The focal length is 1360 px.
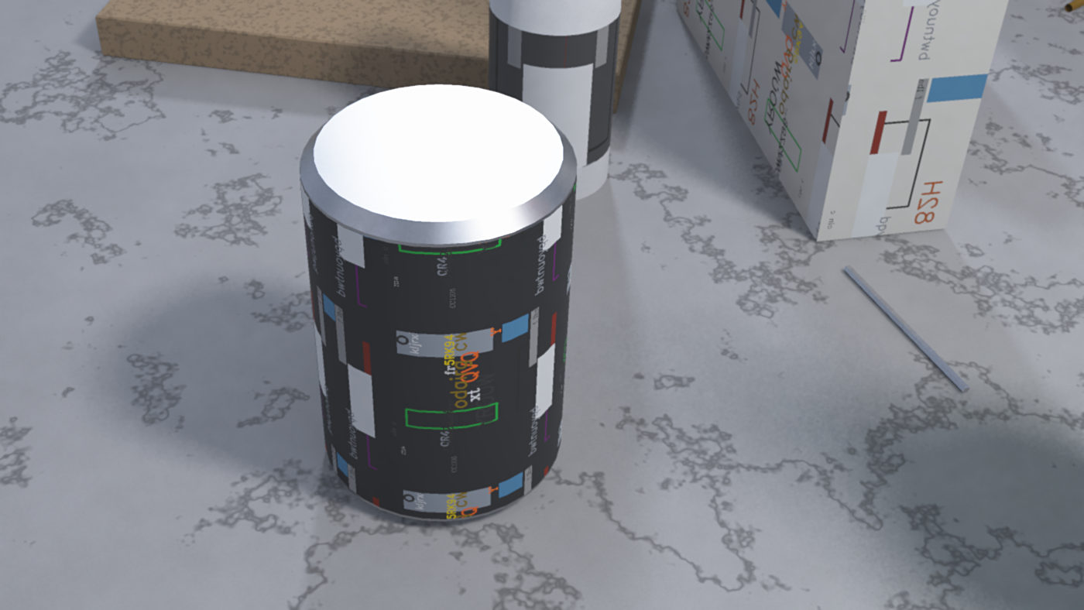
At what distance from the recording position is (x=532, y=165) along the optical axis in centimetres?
35.7

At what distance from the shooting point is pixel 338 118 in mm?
372

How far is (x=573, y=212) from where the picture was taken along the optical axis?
367 millimetres

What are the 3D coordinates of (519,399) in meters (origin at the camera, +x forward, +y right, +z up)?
(0.381, -0.006, -0.027)

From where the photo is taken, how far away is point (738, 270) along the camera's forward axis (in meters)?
0.51

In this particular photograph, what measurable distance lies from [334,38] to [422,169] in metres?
0.26

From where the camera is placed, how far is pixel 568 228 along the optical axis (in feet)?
1.20

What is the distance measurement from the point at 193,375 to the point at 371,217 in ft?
0.47

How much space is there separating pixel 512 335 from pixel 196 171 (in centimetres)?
23.1

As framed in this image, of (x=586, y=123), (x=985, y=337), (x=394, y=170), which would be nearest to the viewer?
(x=394, y=170)

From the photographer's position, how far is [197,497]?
1.346ft

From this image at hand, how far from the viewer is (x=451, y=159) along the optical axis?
35.8 cm

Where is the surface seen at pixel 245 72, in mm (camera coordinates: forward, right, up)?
(605, -132, 103)

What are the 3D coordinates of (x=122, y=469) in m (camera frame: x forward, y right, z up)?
(0.418, -0.129, -0.051)

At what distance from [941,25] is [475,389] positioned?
0.722 ft

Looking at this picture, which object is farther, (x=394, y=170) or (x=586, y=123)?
(x=586, y=123)

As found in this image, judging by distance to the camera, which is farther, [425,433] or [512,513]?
[512,513]

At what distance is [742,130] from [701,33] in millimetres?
73

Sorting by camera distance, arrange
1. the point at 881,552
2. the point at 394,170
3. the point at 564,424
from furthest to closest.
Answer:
the point at 564,424 → the point at 881,552 → the point at 394,170

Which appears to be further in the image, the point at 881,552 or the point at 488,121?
the point at 881,552

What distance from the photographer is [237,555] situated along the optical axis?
1.291ft

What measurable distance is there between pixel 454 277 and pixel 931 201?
0.25m

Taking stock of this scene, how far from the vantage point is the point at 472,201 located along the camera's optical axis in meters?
0.34
